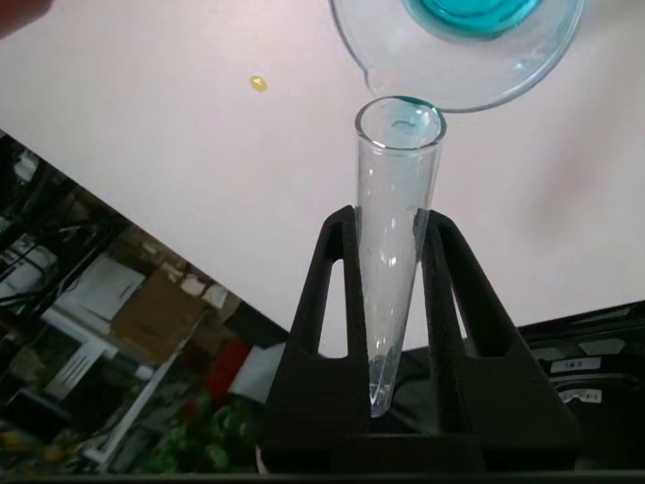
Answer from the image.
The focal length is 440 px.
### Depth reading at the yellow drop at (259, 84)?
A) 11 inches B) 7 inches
A

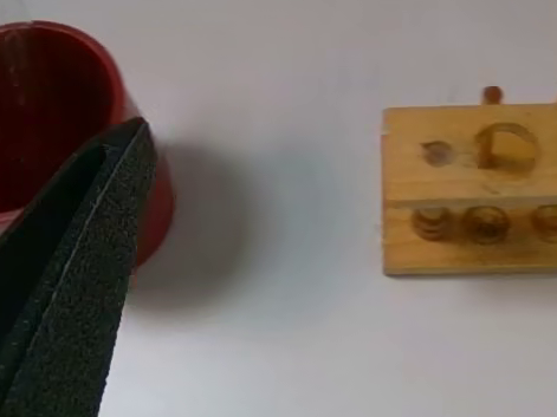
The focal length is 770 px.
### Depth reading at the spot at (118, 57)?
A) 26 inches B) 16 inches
B

